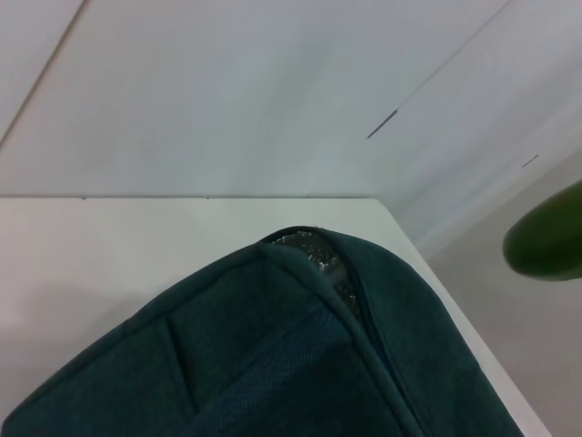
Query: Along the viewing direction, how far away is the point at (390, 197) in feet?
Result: Around 2.8 feet
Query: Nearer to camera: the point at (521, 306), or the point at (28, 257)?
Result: The point at (28, 257)
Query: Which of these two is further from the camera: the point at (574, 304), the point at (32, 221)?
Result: The point at (574, 304)
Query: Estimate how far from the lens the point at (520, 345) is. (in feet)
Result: Around 5.3 feet
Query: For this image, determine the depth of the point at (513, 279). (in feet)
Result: Around 5.3 feet
